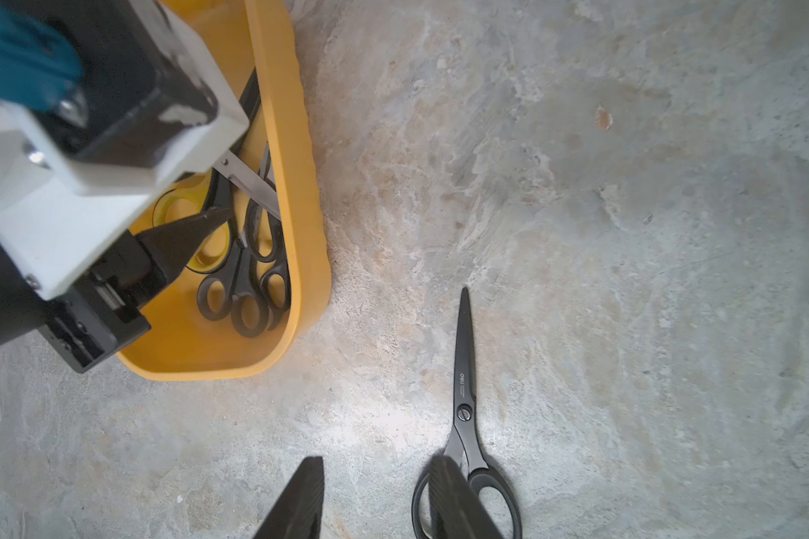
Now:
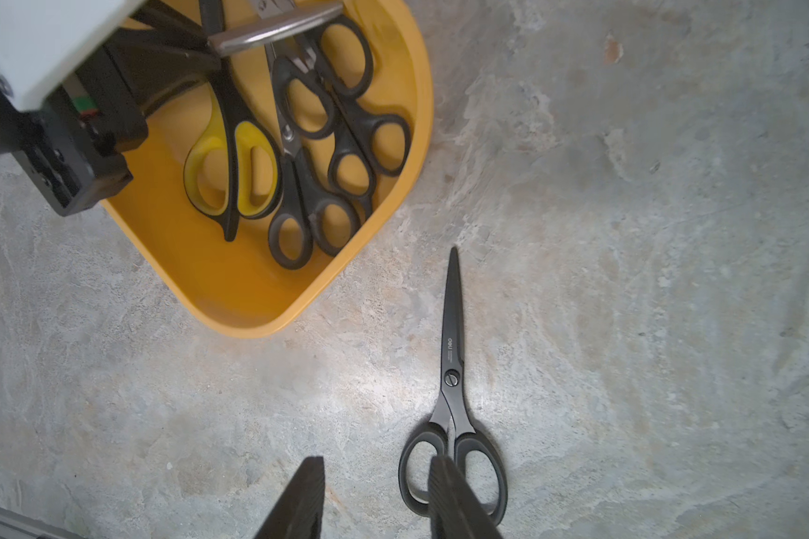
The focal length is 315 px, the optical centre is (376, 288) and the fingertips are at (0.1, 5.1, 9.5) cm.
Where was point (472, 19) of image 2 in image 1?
[478, 91]
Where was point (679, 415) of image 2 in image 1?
[689, 453]
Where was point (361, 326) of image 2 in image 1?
[375, 361]
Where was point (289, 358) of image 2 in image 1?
[305, 390]
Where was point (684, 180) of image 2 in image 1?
[675, 231]
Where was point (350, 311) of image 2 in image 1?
[366, 346]
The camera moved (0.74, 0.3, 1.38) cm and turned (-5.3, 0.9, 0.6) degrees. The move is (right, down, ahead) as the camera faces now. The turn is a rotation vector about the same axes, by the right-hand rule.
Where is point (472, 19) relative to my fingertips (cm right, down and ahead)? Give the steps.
In image 1: (478, 91)
Lens distortion: small, but non-square pixels can throw off triangulation
Estimated depth ≈ 16.2 cm
Right of the camera ≈ 5.0 cm
Down from the camera ≈ -12.9 cm
From the fingertips = (right, down, depth) − fingertips = (5.0, -12.9, 16.2) − (0.1, 5.1, 9.5) = (4.9, -18.0, 6.7) cm
Would closing now pinch that exact spot? no
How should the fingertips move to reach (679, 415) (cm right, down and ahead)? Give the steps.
In image 1: (689, 453)
Lens distortion: small, but non-square pixels can throw off triangulation
Estimated depth ≈ 17.1 cm
Right of the camera ≈ 16.6 cm
Down from the camera ≈ 6.4 cm
From the fingertips = (right, down, depth) − fingertips = (16.6, 6.4, 17.1) − (0.1, 5.1, 9.5) = (16.5, 1.3, 7.6) cm
Would closing now pinch that exact spot? no
